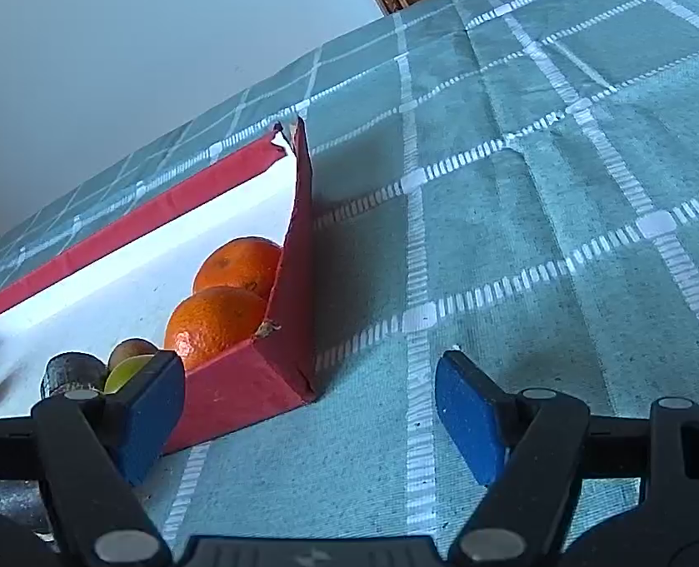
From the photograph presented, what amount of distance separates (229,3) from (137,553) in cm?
89.5

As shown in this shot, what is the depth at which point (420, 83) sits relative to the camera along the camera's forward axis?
0.404m

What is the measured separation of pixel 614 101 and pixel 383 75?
23.7 cm

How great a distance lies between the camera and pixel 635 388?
0.497ft

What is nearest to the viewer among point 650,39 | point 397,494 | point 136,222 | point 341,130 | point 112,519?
point 112,519

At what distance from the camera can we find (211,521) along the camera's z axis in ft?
0.627

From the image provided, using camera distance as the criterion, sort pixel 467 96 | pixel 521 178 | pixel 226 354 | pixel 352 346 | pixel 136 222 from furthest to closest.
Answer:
pixel 136 222
pixel 467 96
pixel 521 178
pixel 352 346
pixel 226 354

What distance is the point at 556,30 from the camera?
0.362 meters

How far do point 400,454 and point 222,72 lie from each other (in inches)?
31.97

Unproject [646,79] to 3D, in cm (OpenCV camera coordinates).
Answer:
(14.2, -9.2, 25.9)

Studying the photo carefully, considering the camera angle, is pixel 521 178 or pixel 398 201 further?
pixel 398 201

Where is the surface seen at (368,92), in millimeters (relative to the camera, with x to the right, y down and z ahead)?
(15, -142, 448)

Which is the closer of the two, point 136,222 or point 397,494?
point 397,494

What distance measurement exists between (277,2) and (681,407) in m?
0.878

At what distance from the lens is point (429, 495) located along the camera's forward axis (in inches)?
6.24

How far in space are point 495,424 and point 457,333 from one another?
10.5 cm

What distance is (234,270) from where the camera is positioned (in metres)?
0.250

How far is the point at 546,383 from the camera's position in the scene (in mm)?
169

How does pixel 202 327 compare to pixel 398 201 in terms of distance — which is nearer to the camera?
pixel 202 327

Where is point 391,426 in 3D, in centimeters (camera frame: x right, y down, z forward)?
(1.3, 4.3, 18.6)

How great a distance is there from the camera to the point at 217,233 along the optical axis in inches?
14.39

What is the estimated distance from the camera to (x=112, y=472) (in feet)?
0.234

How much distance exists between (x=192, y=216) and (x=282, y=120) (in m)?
0.162
